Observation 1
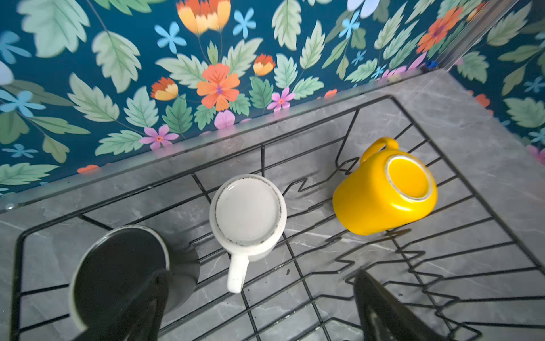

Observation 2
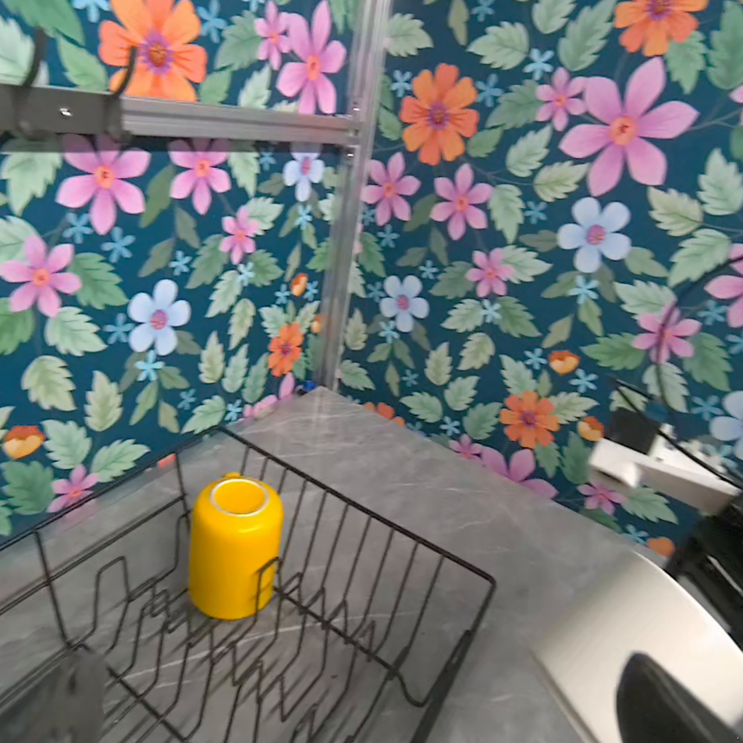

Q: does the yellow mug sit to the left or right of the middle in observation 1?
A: right
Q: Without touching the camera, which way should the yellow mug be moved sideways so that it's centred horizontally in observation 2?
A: right
